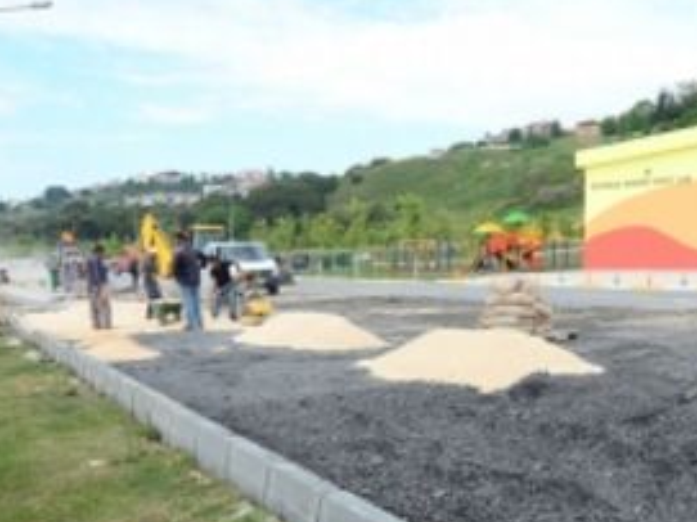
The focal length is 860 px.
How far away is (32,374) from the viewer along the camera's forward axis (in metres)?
11.7

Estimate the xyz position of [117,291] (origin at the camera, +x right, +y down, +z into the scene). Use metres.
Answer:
(-7.97, 1.25, 30.92)

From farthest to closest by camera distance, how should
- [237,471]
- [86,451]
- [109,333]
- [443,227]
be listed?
[443,227] → [109,333] → [86,451] → [237,471]

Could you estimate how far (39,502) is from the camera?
5647mm

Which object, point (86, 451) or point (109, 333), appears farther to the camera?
point (109, 333)

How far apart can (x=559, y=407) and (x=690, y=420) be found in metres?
1.17

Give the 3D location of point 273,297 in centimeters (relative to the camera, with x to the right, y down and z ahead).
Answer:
(-213, 119, 2588)

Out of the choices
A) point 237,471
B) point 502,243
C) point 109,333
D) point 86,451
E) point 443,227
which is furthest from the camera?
point 443,227

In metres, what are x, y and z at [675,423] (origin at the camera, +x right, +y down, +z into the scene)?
(2.37, 1.18, 5.98)

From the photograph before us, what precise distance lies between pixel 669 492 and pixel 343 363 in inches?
240

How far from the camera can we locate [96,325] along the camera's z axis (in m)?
16.6

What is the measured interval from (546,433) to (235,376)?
4.62m

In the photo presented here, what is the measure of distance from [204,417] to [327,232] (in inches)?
1891

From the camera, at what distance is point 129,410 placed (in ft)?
26.4

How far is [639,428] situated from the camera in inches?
237

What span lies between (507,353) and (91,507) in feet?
15.9

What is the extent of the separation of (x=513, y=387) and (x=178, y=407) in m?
3.10

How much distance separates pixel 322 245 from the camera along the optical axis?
2143 inches

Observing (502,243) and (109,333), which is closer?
(109,333)

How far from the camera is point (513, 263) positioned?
33.9 m

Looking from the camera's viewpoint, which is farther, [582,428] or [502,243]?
[502,243]

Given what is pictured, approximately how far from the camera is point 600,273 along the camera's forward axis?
1092 inches

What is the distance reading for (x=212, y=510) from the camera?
5110 millimetres
